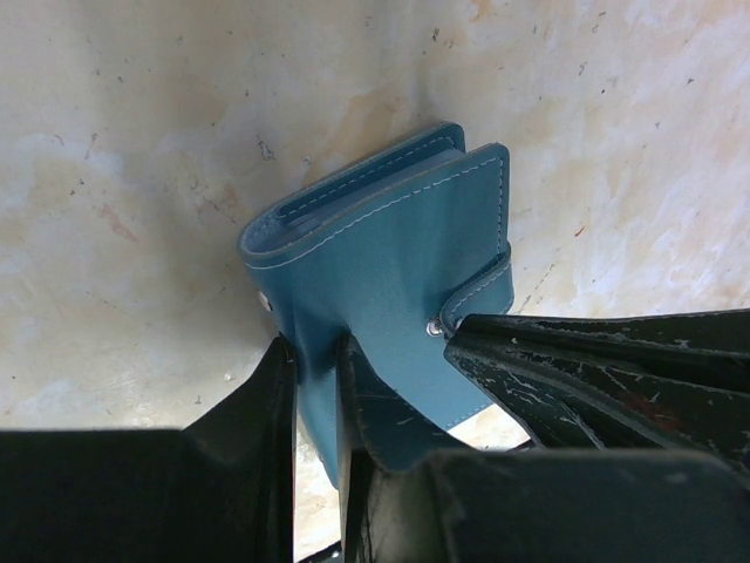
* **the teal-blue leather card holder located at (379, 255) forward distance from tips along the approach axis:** 1.0 cm
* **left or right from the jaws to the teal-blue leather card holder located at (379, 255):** Right
